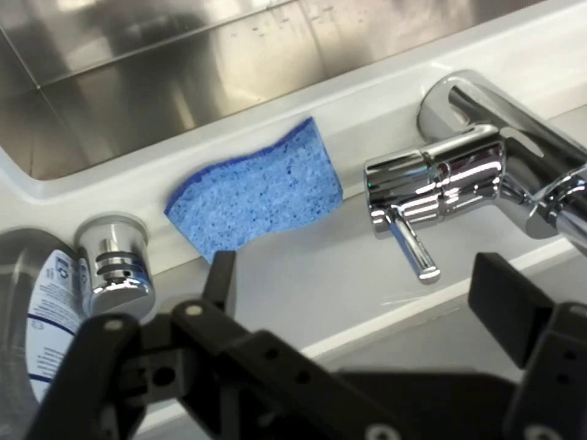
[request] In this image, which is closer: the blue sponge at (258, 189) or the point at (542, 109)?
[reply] the blue sponge at (258, 189)
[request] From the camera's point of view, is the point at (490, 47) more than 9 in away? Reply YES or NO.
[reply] YES
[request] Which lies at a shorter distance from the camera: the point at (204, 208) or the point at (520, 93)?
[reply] the point at (204, 208)
